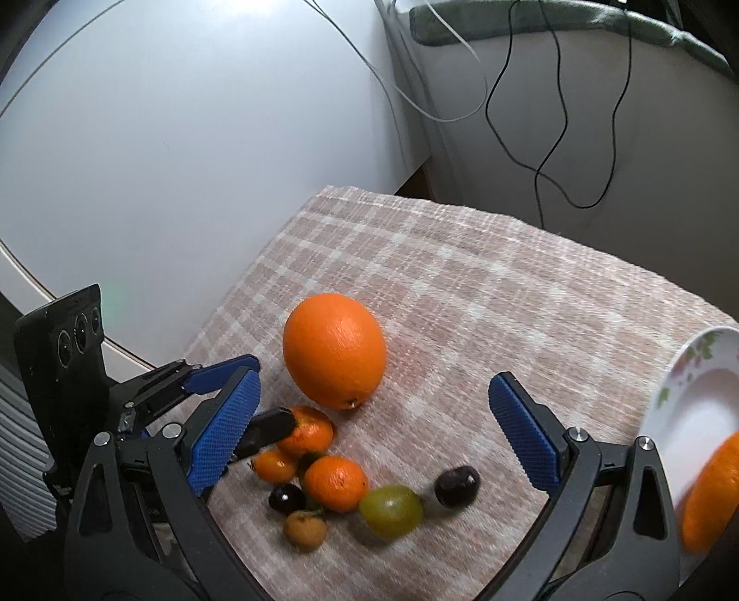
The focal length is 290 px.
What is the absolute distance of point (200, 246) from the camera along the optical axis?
29.0 centimetres

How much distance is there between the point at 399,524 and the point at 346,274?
201mm

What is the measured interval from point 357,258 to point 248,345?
0.435ft

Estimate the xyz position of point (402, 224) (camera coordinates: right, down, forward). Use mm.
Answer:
(29, -64, 266)

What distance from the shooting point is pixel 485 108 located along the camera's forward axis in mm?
368

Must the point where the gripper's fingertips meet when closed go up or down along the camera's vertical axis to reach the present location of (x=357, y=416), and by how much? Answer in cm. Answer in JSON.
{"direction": "down", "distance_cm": 4.7}

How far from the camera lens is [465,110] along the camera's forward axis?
1.314 ft

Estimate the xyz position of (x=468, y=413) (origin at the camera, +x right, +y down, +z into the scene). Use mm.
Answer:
(59, 74, 153)

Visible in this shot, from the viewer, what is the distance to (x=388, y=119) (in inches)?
17.17

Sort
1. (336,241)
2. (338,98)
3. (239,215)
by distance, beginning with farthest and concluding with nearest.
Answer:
(338,98), (239,215), (336,241)

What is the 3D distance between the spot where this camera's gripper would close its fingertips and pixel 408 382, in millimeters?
61

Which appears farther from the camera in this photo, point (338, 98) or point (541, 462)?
point (338, 98)

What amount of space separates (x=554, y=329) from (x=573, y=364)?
27 mm

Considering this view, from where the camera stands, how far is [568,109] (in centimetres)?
27.1

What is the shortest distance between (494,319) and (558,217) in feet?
1.321

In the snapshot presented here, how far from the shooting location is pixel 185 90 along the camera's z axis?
0.658 ft

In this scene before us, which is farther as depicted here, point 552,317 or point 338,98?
point 338,98

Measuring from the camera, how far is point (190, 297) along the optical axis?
0.299m

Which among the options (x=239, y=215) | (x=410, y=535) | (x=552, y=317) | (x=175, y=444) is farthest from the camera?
(x=239, y=215)

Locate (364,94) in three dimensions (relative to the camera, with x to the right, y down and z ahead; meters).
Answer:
(-0.012, -0.317, 0.379)

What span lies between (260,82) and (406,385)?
36.5 cm

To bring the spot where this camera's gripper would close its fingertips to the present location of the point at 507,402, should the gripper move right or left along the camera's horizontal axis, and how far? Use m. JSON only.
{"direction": "right", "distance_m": 0.049}

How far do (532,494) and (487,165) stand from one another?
51.1 cm

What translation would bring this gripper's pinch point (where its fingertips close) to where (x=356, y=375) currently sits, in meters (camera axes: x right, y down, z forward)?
(-0.009, 0.010, 0.024)

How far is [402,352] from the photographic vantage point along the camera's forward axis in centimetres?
19.5

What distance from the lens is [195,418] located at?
7.2 centimetres

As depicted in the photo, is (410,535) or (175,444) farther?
(410,535)
